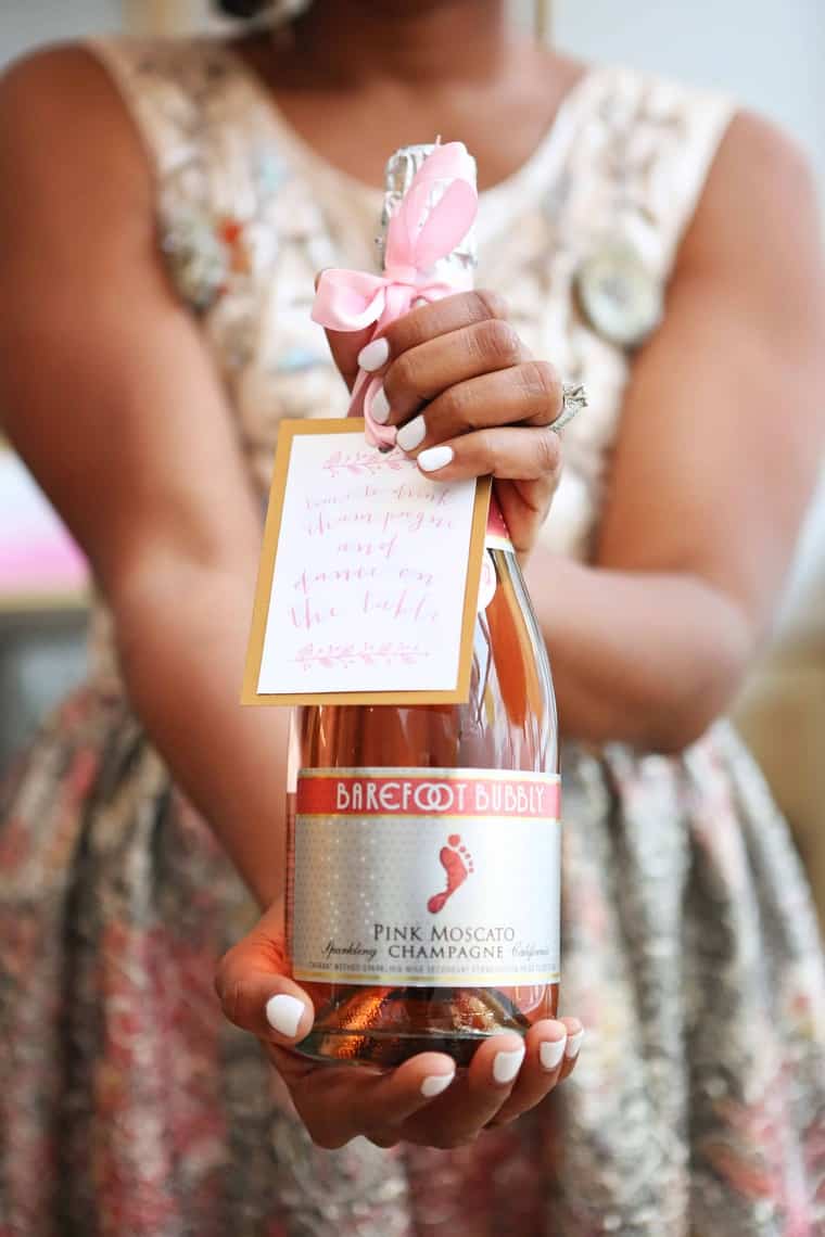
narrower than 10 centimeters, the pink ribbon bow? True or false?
True.

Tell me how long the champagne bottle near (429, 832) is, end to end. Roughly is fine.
30 centimeters.

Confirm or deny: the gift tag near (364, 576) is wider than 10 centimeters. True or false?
False.

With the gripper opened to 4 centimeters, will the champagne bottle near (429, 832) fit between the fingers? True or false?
False.

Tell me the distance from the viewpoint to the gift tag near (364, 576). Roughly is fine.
74 centimeters.

